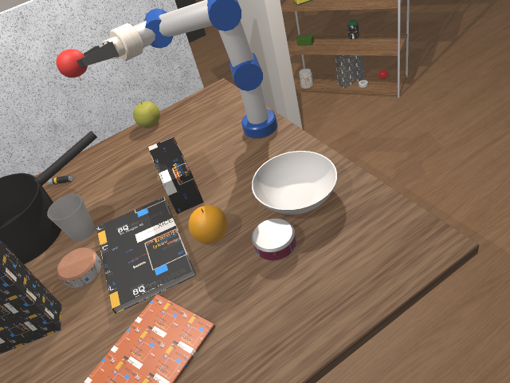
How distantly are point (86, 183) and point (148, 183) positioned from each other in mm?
189

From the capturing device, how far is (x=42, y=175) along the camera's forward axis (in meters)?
1.025

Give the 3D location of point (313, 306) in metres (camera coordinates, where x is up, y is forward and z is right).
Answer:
(-0.198, 0.761, 0.101)

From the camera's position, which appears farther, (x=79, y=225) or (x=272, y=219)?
(x=79, y=225)

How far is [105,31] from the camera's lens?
4.577 feet

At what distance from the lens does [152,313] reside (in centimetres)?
81.1

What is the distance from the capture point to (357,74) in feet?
9.174

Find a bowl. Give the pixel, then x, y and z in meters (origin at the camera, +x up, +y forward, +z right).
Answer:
[294, 182], at (0.021, 0.989, 0.089)

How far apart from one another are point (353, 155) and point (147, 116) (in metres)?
1.377

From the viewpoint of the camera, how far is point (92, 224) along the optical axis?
3.330 ft

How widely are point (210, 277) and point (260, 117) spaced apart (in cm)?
45.5

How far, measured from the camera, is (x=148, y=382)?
71.5 cm

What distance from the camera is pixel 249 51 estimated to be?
1015mm

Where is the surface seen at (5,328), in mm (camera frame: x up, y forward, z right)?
(-246, 792, -450)

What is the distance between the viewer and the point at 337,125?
8.417 ft

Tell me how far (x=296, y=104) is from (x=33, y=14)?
129.3cm

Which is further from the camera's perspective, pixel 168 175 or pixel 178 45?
pixel 178 45

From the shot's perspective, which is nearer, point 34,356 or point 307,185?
point 34,356

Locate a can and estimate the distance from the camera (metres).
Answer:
[274, 239], 0.841 metres
